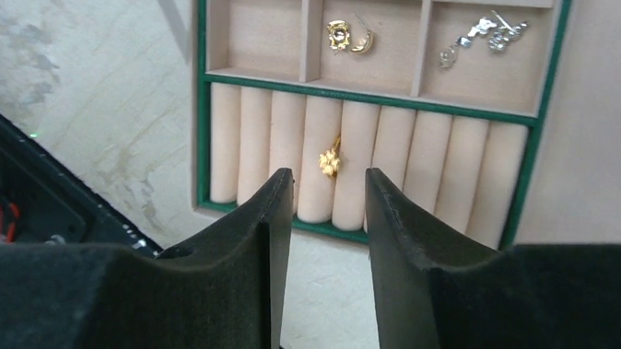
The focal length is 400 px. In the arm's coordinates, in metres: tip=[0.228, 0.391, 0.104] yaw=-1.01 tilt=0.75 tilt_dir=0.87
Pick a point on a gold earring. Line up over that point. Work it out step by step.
Gold earring: at (337, 27)
Where the gripper would land: (348, 155)
Offset right in the picture ~ -0.008 m
Offset up in the picture ~ 0.056 m
Picture right, in the arm's axes = (cos(yaw), sin(yaw)) = (cos(-1.01), sin(-1.01)) = (0.532, -0.847)
Picture up, in the arm's axes = (-sin(yaw), cos(yaw)) = (0.847, 0.532)
Move = offset right * picture right + offset up * picture up = -0.008 * (0.532, -0.847) + 0.056 * (0.847, 0.532) = (0.043, 0.037) m
Goal = tip + move = (0.228, 0.391) + (0.043, 0.037) = (0.271, 0.428) m
Distance to move = sqrt(0.043**2 + 0.037**2) = 0.057 m
Lined up before moving (within 0.02 m)? 0.057 >= 0.02, so no
